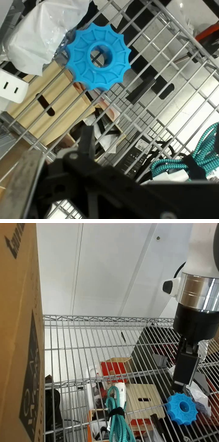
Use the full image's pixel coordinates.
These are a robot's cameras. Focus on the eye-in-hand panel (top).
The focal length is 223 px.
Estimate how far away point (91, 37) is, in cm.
27.2
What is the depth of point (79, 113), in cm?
51.6
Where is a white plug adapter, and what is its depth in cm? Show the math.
Location: (9, 86)
Edges: (1, 97), (12, 74)
Apparent size = sqrt((12 - 1)^2 + (97 - 74)^2) = 25 px
True size: about 3.0 cm
Depth = focal length * true size / apparent size = 223 * 3.0 / 25 = 26.8 cm
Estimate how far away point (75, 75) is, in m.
0.274
